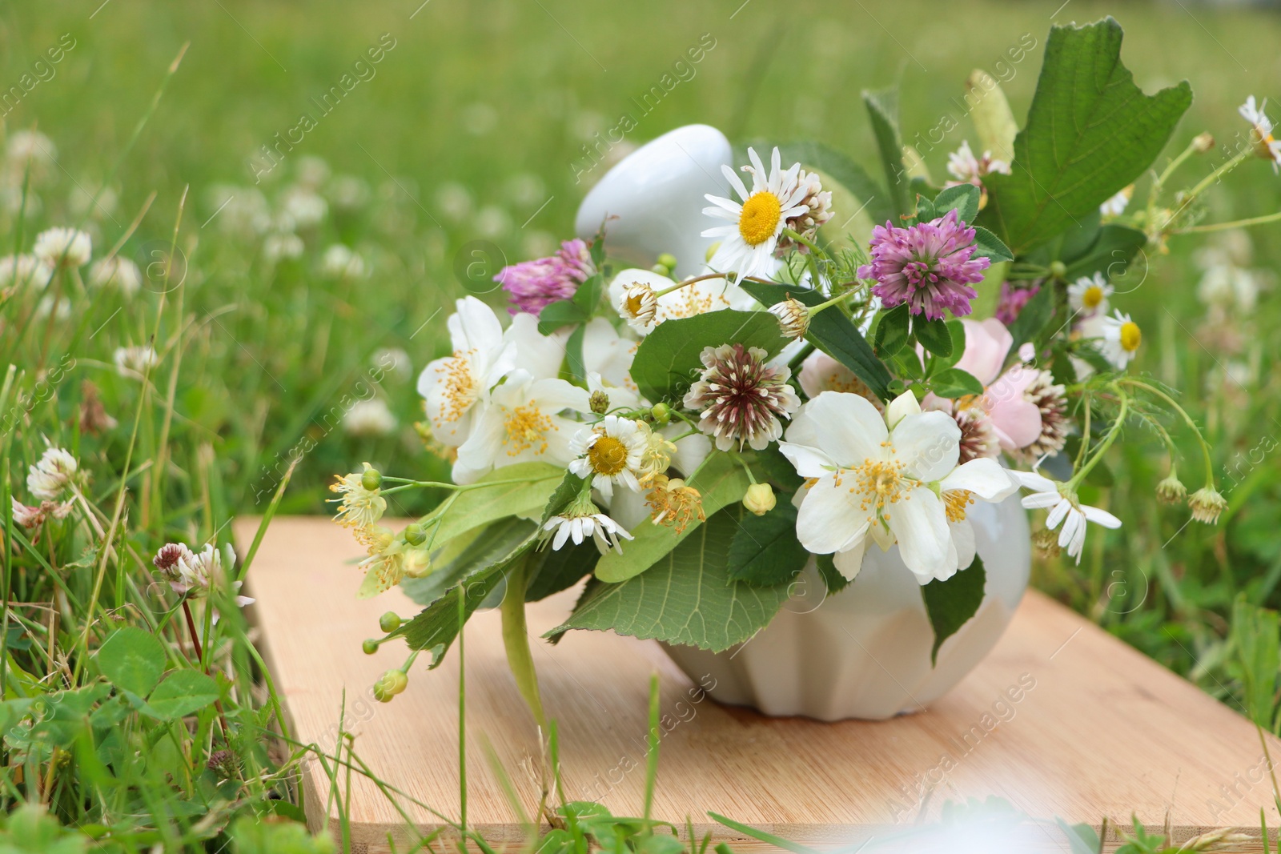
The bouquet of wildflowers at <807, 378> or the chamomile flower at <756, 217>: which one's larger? The bouquet of wildflowers
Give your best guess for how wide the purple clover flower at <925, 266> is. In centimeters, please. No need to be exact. 3 cm
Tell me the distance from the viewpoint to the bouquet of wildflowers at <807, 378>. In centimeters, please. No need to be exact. 38 cm
